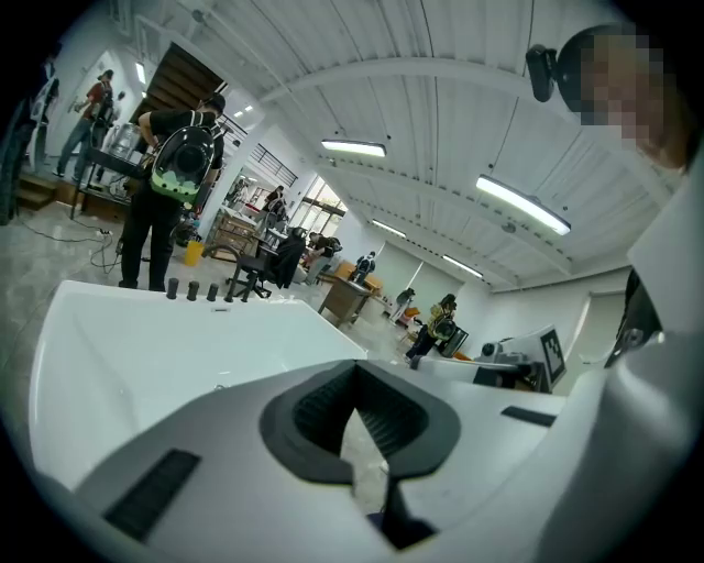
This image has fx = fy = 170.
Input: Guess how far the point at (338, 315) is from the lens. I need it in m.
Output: 2.59
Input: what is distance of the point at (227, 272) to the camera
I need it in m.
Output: 2.08
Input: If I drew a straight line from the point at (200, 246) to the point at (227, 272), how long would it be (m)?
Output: 0.54
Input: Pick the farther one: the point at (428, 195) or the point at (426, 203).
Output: point at (426, 203)
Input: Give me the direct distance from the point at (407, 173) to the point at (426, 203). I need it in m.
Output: 0.87
